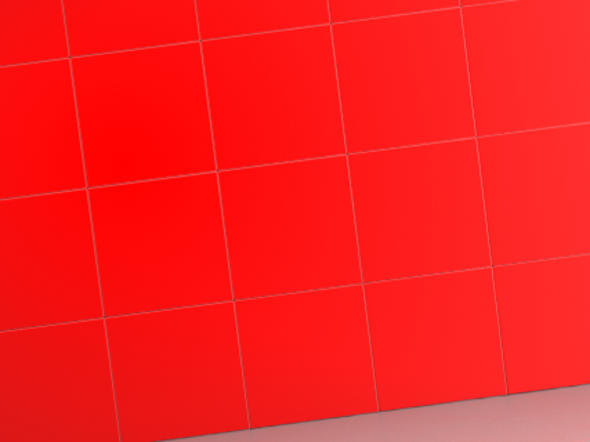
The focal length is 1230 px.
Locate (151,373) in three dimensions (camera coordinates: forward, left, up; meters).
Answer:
(4.67, 0.55, -0.59)

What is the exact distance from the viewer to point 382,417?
185 inches

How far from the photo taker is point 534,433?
426 centimetres

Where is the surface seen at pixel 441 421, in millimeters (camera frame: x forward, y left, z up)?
(4542, -523, -727)

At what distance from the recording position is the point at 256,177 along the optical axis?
469cm

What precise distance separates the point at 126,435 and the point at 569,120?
2.08 metres

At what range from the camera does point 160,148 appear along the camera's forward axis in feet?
15.2

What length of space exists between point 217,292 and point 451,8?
4.58 ft

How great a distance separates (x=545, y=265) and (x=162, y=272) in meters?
1.47

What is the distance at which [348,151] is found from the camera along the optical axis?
4.73 m

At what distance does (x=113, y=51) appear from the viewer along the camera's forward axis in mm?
4593

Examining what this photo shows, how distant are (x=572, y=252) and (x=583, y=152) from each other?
0.38 m

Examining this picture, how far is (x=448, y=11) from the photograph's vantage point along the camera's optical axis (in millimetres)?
4759

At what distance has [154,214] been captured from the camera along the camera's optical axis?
15.2 ft

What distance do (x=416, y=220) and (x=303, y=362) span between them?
0.70m

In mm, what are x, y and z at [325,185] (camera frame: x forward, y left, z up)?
(4727, -113, 135)

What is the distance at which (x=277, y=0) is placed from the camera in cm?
467

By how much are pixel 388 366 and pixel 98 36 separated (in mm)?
1681
